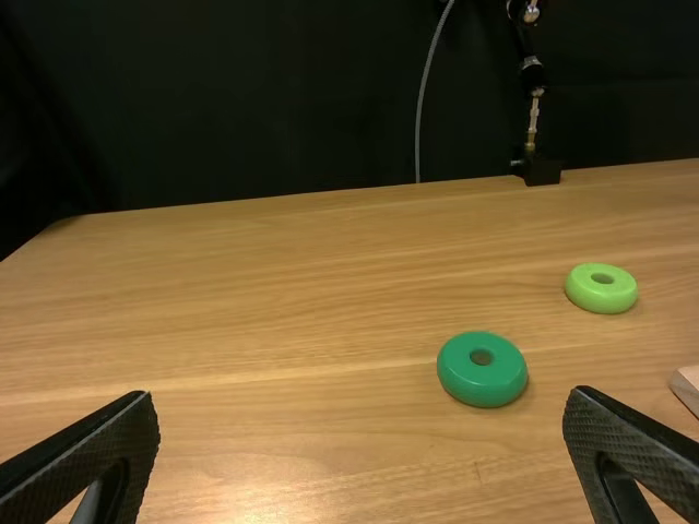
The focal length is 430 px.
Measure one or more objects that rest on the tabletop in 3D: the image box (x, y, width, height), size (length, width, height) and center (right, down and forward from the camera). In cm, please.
dark green ring: [437, 332, 91, 75], [5.3, 5.1, 2.0], [8.5, 7.4, 28.1] cm

